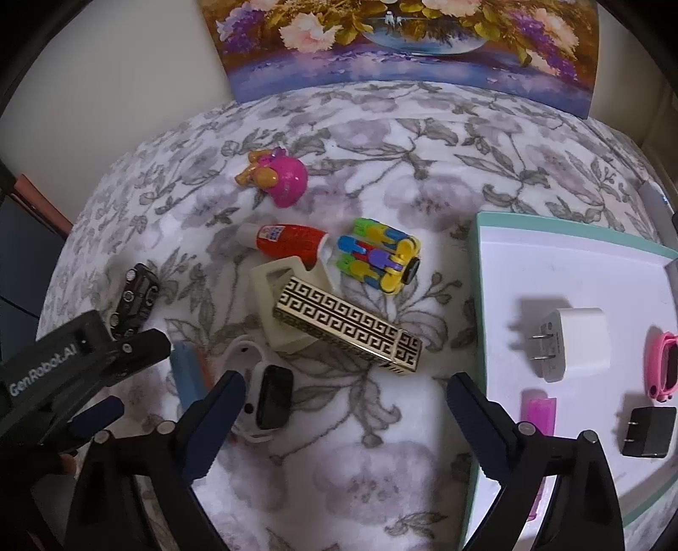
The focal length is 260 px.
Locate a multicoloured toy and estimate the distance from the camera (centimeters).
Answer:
(377,259), 13.5 centimeters

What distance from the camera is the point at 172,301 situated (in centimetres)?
19.2

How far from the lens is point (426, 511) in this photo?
0.11 meters

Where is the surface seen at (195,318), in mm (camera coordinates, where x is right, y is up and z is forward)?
(-116, -16, 181)

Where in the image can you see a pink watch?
[663, 367]

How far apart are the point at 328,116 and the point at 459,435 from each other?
0.32 m

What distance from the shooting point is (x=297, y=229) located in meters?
0.17

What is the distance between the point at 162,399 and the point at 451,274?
237mm

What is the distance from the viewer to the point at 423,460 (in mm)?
122

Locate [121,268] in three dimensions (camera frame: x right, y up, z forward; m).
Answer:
(-0.264, 0.036, 0.225)

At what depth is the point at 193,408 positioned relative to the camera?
0.242ft

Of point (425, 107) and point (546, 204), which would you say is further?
point (425, 107)

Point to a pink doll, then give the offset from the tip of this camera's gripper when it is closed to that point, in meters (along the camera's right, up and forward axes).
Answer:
(276, 176), offset (-0.052, 0.128, 0.046)

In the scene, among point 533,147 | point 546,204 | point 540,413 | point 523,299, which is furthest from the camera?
point 533,147

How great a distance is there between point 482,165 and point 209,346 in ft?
0.88

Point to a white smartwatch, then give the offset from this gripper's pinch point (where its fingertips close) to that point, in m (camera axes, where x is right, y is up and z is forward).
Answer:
[265,396], offset (-0.041, -0.014, -0.007)

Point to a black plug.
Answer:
[648,430]

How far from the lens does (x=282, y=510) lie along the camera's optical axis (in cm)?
12.1

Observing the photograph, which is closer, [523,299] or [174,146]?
[523,299]

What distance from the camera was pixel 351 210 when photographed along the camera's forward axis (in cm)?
18.9

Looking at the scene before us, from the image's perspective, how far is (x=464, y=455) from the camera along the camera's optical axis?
11.8 centimetres

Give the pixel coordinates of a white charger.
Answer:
(572,343)

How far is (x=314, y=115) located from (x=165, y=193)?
21.4cm
